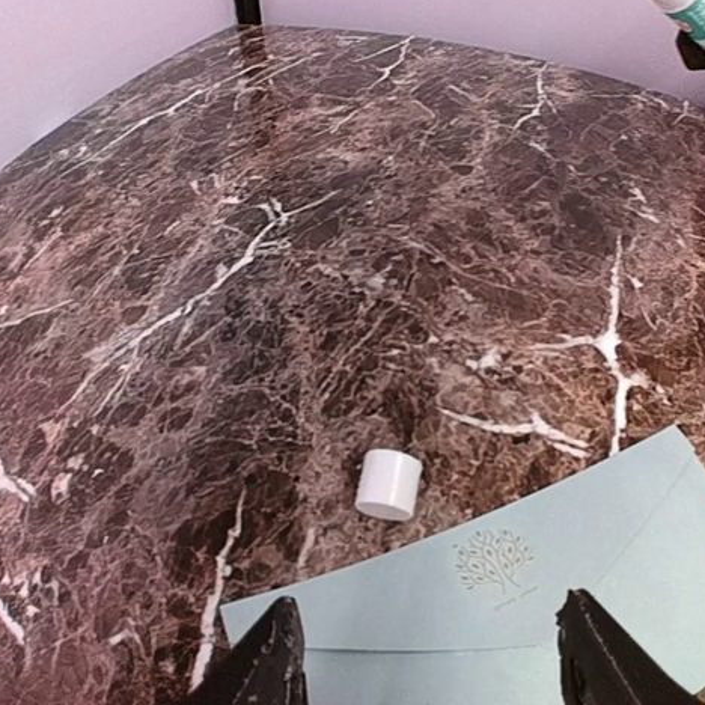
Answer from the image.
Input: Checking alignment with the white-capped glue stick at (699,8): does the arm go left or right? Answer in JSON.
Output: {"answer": "right"}
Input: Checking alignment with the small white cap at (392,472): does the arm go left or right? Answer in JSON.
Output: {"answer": "left"}
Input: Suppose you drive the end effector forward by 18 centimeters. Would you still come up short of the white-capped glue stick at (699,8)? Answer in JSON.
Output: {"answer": false}
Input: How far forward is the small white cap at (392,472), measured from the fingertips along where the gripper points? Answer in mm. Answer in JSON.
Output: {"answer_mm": 96}
